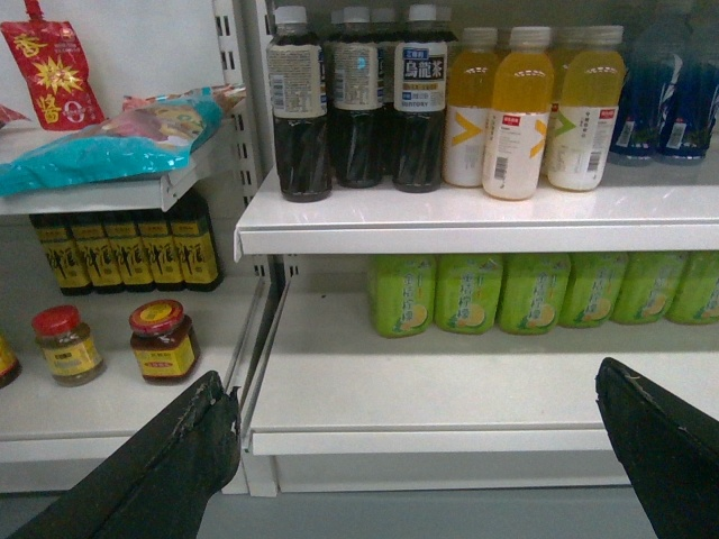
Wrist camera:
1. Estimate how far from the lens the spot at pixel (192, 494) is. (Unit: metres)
Maybe 0.084 metres.
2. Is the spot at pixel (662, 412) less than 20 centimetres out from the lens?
Yes.
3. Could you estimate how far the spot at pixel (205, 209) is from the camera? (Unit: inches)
32.9 inches.
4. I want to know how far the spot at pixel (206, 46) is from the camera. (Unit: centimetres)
I'd estimate 72.8 centimetres.
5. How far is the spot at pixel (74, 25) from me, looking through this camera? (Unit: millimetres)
698 millimetres, roughly.
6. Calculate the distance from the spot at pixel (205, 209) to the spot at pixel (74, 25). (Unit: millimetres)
Around 335 millimetres.
